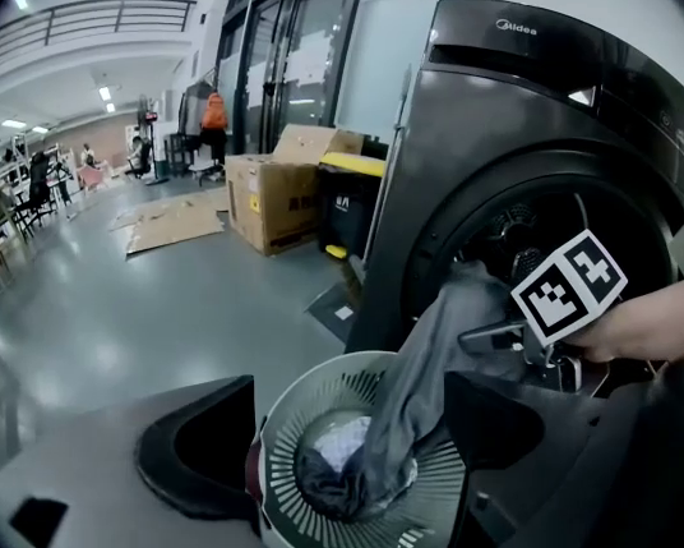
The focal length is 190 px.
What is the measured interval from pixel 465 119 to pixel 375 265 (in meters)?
0.238

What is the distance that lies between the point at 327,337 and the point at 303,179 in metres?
0.784

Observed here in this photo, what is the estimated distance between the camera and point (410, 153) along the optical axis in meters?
0.218

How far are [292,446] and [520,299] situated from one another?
456mm

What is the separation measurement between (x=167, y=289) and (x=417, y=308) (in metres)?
0.975

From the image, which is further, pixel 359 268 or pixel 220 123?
pixel 220 123

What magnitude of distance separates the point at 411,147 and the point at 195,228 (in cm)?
144.1

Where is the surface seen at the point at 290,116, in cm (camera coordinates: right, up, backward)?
(-51.0, 153.1, -157.4)

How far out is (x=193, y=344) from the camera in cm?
53.4

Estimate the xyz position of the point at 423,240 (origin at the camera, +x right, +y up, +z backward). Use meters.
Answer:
(0.113, 0.047, -0.257)

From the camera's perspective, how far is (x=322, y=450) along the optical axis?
352 millimetres

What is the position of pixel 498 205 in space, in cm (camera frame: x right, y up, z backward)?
(18.1, 8.3, -18.2)

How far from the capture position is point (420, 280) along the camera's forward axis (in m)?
0.286

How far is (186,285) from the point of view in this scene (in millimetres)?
733

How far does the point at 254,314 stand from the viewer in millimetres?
689

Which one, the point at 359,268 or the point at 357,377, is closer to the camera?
the point at 357,377

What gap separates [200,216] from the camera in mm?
1296

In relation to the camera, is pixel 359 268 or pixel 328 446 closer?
pixel 328 446

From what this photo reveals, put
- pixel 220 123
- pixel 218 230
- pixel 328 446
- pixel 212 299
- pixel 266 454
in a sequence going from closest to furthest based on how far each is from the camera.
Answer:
pixel 266 454, pixel 328 446, pixel 212 299, pixel 218 230, pixel 220 123

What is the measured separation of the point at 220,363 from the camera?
0.509 metres

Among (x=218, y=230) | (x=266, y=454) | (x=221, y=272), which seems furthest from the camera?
(x=218, y=230)

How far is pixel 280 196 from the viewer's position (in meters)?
0.893

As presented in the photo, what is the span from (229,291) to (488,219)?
872 millimetres
